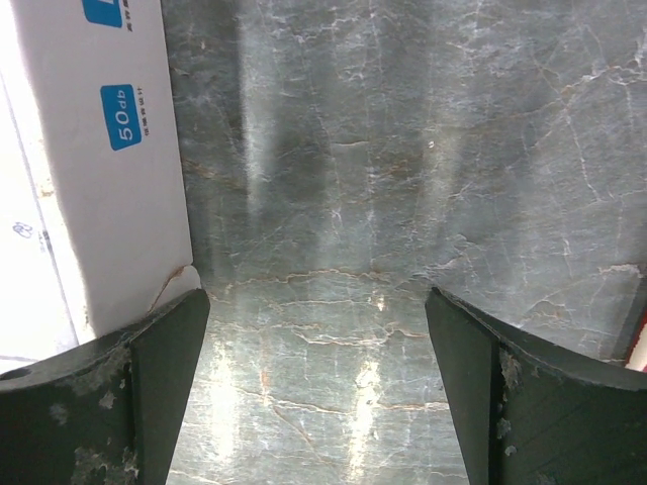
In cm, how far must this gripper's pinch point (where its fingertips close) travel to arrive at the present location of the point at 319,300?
1.0

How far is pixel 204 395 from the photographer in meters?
0.19

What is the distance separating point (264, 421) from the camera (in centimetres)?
18.9

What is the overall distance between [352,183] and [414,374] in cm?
8.8

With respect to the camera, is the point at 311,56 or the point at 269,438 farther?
the point at 269,438

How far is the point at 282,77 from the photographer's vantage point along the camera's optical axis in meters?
0.13

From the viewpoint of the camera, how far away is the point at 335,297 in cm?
15.7

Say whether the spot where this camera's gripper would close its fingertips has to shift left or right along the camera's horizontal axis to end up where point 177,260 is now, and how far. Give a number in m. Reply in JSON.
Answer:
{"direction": "left", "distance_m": 0.050}

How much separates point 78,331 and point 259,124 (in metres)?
0.08

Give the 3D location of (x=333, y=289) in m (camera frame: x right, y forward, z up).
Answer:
(0.005, 0.156, -0.018)

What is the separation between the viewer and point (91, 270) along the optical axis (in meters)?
0.10

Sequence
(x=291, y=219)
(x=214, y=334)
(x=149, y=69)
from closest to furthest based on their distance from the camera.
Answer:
1. (x=149, y=69)
2. (x=291, y=219)
3. (x=214, y=334)

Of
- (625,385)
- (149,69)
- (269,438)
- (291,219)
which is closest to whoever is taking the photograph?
(625,385)

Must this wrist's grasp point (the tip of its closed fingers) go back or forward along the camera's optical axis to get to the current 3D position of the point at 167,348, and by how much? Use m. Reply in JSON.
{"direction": "back", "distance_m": 0.037}

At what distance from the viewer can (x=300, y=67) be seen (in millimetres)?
124

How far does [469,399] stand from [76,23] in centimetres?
13.7

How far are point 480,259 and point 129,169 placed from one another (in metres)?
0.12

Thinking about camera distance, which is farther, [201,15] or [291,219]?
[291,219]

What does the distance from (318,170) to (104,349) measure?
0.276 feet

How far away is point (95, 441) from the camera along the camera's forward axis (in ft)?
0.25

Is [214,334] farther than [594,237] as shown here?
Yes

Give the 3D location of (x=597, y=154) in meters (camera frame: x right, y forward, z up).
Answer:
(0.088, 0.125, 0.029)

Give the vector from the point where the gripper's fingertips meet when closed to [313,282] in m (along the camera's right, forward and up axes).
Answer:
(-0.001, 0.007, 0.005)

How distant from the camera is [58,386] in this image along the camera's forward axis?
0.07 m

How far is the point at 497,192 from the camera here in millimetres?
133

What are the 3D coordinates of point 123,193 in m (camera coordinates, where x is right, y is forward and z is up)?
(-0.056, 0.111, 0.014)

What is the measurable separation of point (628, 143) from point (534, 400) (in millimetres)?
95
